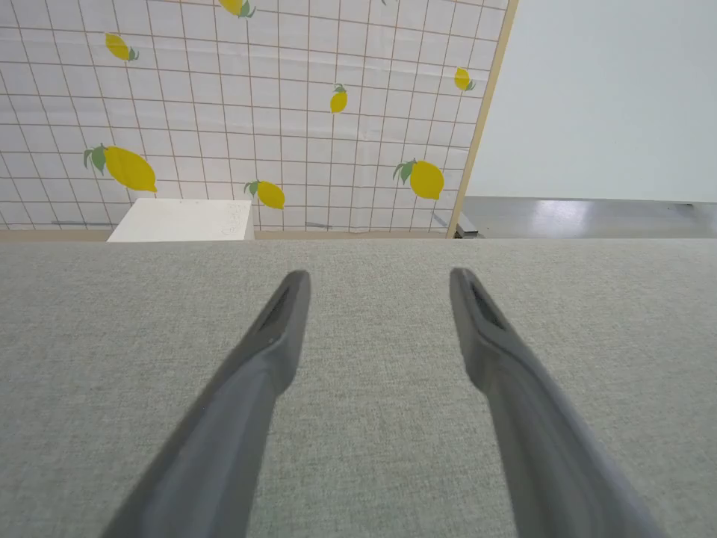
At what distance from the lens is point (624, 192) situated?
1.143m

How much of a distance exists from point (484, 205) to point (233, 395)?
117.6 cm

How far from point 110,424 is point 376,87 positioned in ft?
2.201

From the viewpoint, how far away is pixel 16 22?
20.51 inches

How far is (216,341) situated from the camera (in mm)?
192

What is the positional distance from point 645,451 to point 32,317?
0.315 metres

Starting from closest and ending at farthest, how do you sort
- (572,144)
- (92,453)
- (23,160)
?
(92,453), (23,160), (572,144)

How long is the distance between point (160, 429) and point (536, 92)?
3.464ft

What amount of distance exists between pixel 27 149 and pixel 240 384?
84.4 centimetres

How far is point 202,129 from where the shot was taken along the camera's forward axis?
668 millimetres

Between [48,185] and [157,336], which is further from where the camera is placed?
[48,185]

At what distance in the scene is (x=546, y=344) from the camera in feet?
0.693

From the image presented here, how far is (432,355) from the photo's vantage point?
19.7 centimetres

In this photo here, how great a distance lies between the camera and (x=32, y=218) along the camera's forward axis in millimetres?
722

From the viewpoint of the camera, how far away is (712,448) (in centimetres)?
16.3

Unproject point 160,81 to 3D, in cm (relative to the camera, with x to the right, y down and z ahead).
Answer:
(-34.0, -32.2, 60.7)

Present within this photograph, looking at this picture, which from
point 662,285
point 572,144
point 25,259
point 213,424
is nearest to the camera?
point 213,424

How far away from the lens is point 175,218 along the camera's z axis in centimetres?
69.3

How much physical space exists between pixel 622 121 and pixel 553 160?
0.699 feet

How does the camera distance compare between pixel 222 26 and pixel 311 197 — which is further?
pixel 311 197

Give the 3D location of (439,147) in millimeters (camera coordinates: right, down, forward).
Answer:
(171, -260, 760)

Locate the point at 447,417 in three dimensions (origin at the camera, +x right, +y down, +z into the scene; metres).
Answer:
(0.040, 0.067, 0.167)

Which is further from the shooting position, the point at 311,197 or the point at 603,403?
the point at 311,197
